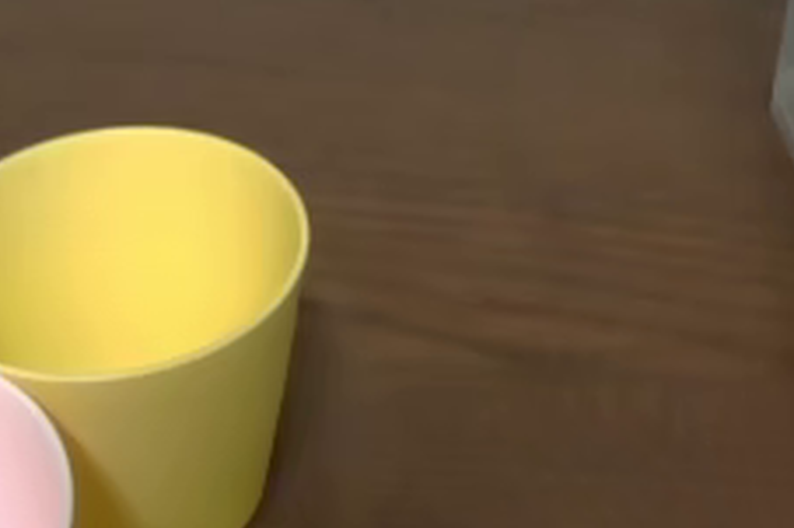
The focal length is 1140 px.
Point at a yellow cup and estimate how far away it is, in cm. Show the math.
Location: (117, 250)
Edges: (45, 143), (257, 498)
Apparent span = √((257 − 45)² + (498 − 143)²) = 413 px
Physical span ≈ 9.5 cm
Distance = focal length × physical span ÷ apparent span = 1140 × 9.5 ÷ 413 = 26.2 cm
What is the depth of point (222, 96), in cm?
42.3
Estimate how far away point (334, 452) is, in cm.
30.0
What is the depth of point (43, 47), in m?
0.436
